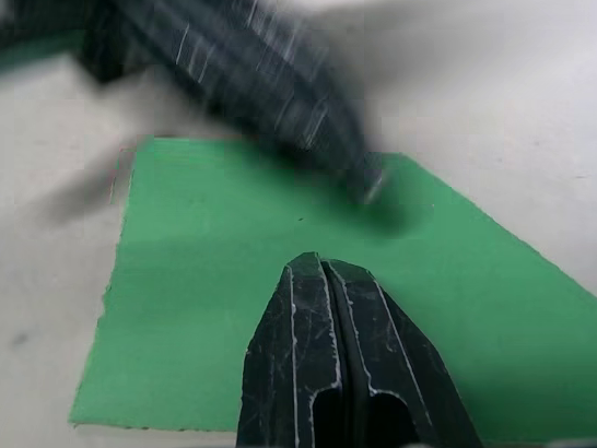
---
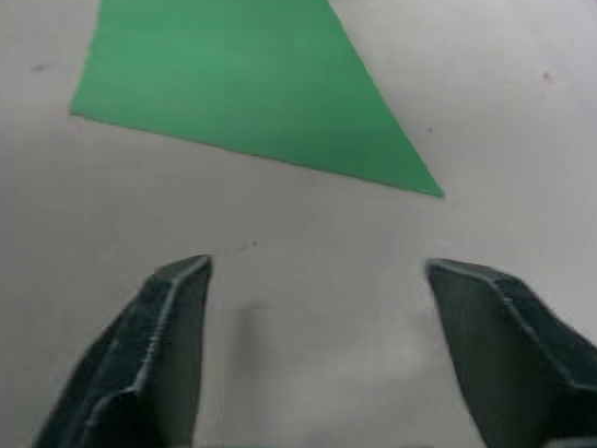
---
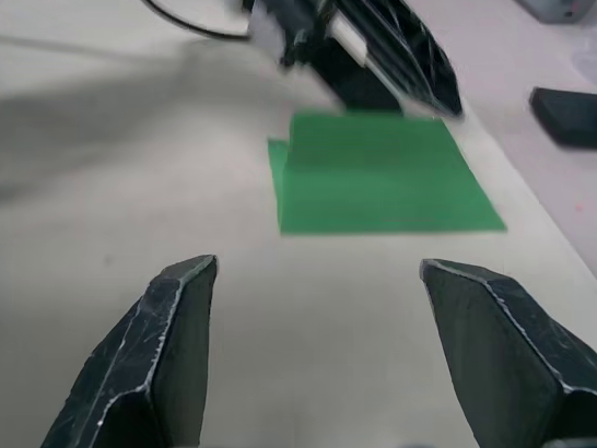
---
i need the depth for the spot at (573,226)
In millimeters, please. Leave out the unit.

270

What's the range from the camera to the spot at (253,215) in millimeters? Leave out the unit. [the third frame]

225

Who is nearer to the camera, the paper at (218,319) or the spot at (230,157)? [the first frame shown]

paper at (218,319)

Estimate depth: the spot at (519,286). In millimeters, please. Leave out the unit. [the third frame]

75

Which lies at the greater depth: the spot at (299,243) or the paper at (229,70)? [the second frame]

paper at (229,70)

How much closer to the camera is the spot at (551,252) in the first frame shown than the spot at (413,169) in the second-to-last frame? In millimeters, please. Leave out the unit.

52

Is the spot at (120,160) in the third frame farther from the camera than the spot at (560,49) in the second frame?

yes

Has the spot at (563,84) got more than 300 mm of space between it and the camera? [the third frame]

yes

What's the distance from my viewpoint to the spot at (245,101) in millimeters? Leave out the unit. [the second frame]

156

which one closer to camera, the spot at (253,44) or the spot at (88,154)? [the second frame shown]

spot at (88,154)

